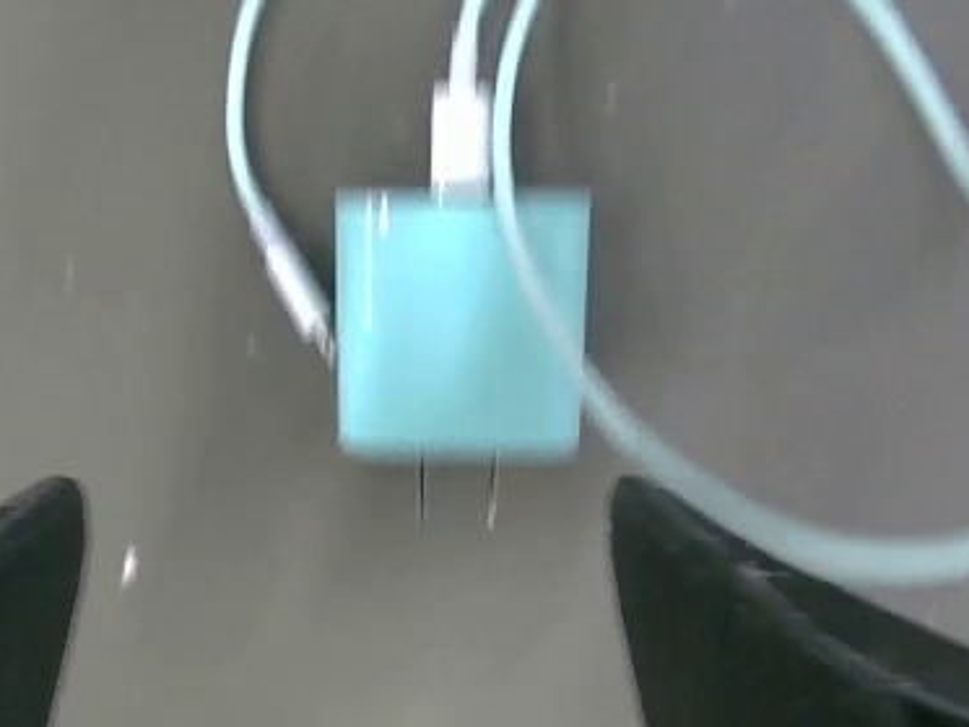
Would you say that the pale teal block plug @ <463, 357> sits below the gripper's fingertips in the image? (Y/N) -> N.
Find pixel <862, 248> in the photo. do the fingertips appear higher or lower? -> In the photo, the fingertips appear lower than pixel <862, 248>.
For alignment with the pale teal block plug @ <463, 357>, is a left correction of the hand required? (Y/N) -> N
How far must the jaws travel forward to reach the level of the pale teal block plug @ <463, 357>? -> For the fingertips to be even with the pale teal block plug @ <463, 357>, the arm must advance 2.7 cm.
